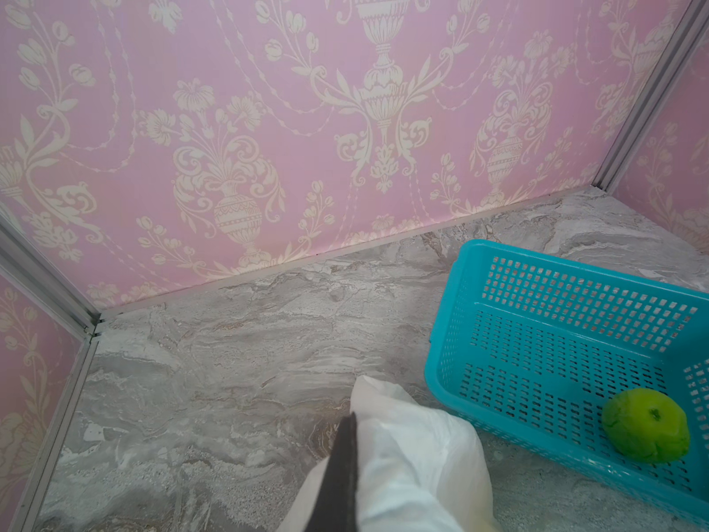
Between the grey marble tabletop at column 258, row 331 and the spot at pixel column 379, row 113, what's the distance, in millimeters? 408 mm
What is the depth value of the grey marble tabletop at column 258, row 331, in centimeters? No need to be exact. 52 cm
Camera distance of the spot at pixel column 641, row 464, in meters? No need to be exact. 0.36 m
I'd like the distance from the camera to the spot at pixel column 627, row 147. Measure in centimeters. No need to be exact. 70 cm
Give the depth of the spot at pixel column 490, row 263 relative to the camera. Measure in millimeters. 491 mm
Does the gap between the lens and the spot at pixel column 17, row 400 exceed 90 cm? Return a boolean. false
